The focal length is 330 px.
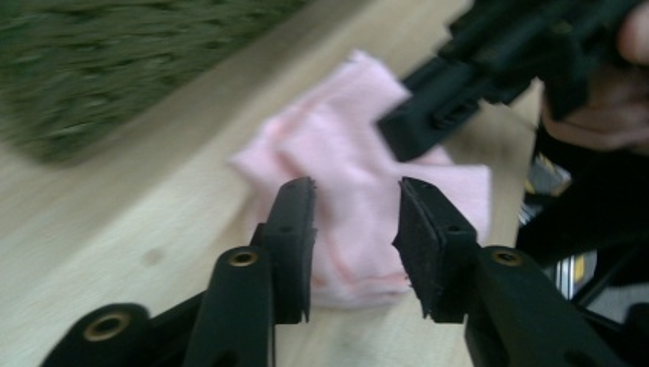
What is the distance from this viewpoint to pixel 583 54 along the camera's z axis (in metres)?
0.120

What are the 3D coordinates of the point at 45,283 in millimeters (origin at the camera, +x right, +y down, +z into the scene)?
(-89, 32, 105)

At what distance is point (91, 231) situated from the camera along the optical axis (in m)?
0.116

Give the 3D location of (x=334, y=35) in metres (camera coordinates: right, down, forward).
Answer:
(0.006, -0.099, 0.221)

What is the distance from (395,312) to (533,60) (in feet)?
0.388

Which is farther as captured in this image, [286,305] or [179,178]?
[179,178]

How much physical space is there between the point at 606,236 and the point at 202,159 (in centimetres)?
39.5

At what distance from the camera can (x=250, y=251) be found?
0.227ft

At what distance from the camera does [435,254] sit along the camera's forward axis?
71 millimetres

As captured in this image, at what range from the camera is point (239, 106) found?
0.165 m

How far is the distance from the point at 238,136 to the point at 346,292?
89 millimetres

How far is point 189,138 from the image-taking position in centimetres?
14.6

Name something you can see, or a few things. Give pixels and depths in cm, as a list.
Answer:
- pink cloth (360, 167): 10.7 cm

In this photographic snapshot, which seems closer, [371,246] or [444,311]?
[444,311]

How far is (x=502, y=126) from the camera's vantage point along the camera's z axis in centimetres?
26.0

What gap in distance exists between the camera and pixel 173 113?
0.148 m

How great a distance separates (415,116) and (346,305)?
8.1 centimetres

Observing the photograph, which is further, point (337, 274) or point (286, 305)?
point (337, 274)
